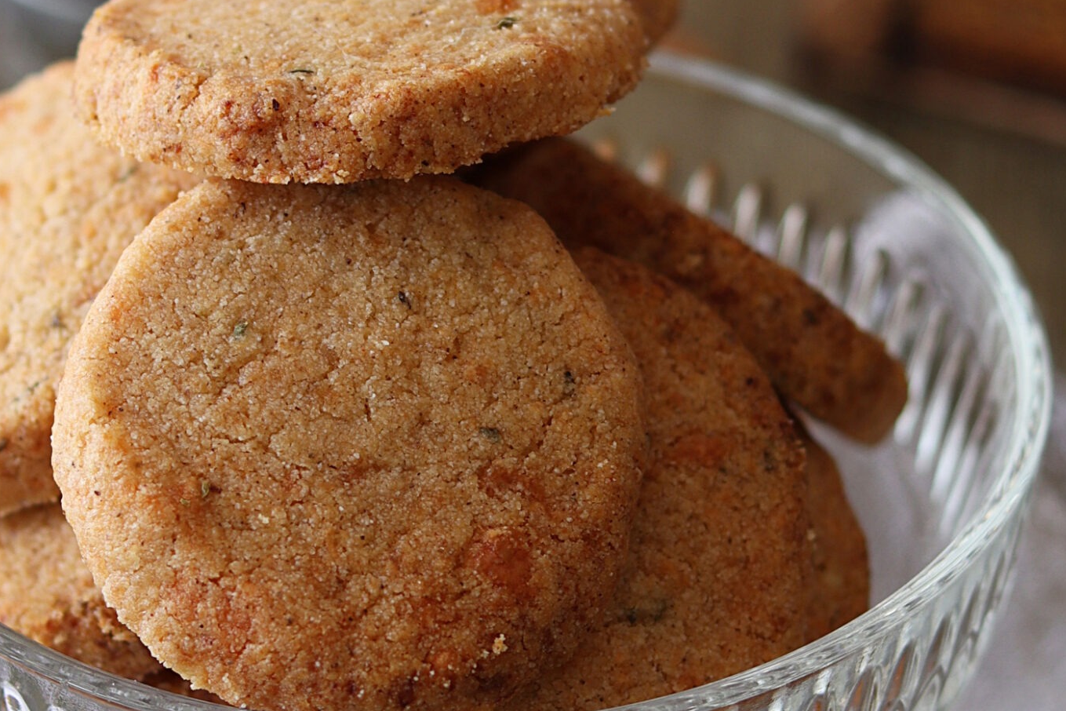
The camera is separated from the golden brown cookie near (669, 580) by 0.338m.
The depth of the round cookie near (350, 447) is 0.326m.
